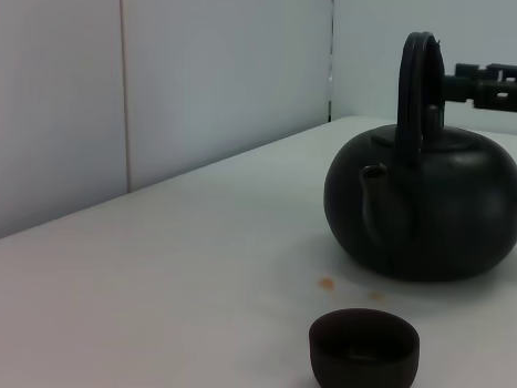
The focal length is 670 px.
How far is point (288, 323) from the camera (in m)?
0.385
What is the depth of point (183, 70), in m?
0.669
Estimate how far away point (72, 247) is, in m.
0.494
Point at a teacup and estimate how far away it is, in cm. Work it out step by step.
Pixel: (363, 348)
Opposite edges: (309, 348), (419, 348)
Size in pixels = 419 - 309 = 110 px
Actual size ≈ 4.9 cm
Depth = focal length · actual size / size in pixels = 670 · 4.9 / 110 = 29.8 cm
